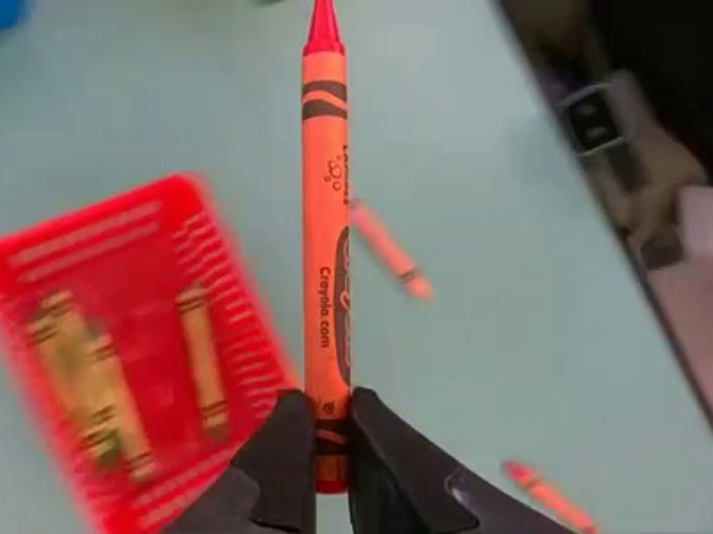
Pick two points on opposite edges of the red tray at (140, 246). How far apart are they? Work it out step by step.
Physical span ~ 12.9 cm
Edges: (32, 406), (257, 299)
Span in the image = sqrt((257 - 32)**2 + (406 - 299)**2) = 249 px
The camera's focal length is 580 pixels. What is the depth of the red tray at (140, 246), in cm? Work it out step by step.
Distance from the camera = focal length * physical span / span in the image = 580 * 12.9 / 249 = 30.0 cm
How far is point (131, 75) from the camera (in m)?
0.335
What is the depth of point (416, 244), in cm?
38.2
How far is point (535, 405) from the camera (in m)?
0.395
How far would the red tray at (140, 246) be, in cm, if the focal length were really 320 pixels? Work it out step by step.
Distance from the camera = focal length * physical span / span in the image = 320 * 12.9 / 249 = 16.6 cm
